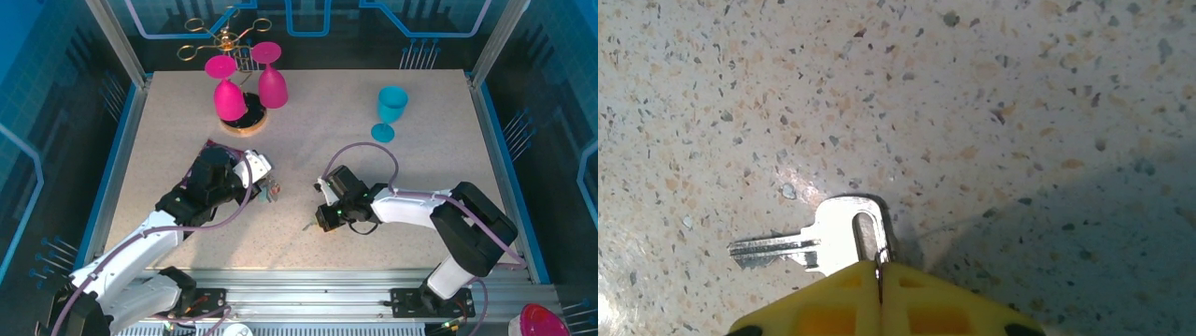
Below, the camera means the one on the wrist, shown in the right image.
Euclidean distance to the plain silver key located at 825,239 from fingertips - 2 centimetres
